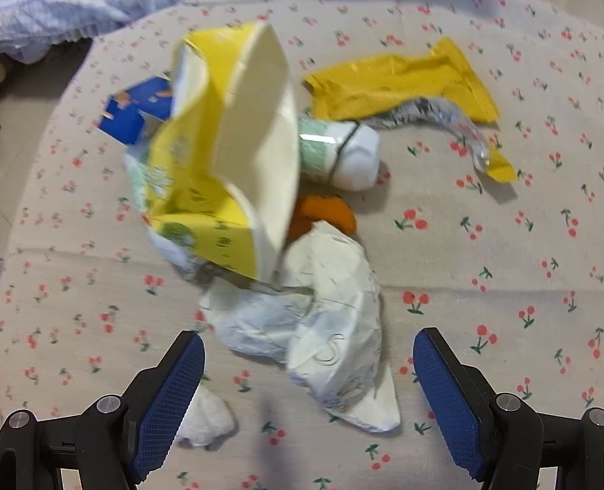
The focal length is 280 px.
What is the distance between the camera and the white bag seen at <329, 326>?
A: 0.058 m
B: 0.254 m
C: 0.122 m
C
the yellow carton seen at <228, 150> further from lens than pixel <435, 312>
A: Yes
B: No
B
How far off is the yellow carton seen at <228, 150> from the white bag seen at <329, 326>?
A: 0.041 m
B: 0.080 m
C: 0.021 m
B
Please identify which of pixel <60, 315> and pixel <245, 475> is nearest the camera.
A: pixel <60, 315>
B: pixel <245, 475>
B
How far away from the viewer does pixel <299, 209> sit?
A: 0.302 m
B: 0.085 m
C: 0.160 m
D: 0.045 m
C
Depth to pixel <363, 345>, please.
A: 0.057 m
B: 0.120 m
B
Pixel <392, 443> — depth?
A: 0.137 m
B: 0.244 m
A
